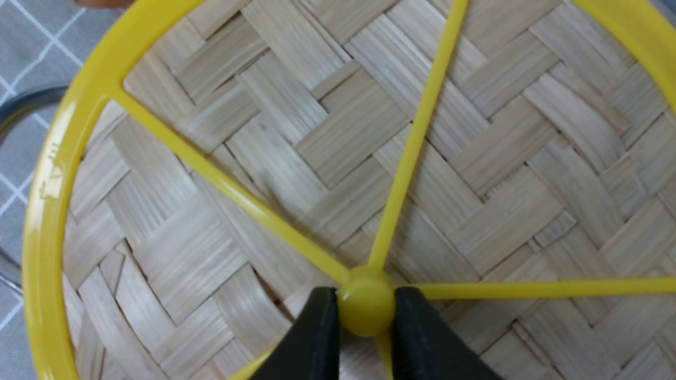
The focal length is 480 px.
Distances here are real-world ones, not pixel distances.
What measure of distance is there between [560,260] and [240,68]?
0.334 ft

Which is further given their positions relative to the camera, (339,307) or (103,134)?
(103,134)

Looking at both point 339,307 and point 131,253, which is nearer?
point 339,307

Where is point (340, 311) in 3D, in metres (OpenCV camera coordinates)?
(-0.002, 0.025, 0.107)

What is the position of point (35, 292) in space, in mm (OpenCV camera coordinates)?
(-94, 28, 144)

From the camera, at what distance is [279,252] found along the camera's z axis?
0.128 m

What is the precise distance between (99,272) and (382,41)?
104mm

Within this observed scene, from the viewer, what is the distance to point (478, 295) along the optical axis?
0.121m

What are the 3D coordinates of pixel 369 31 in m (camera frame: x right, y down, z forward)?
(0.006, -0.047, 0.134)

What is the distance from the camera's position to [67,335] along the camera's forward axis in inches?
5.67

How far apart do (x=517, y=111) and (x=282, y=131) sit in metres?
0.064

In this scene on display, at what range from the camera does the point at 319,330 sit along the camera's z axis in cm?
9.2

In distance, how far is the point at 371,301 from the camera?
0.106 m

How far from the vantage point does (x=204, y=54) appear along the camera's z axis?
0.139 m

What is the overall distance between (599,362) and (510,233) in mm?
38

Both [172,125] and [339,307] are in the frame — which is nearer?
[339,307]

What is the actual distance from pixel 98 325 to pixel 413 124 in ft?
0.352

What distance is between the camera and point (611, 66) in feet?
0.416

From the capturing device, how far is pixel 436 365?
0.080 meters

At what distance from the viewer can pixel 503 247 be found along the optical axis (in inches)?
4.86

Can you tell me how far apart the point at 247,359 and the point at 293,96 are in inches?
2.88
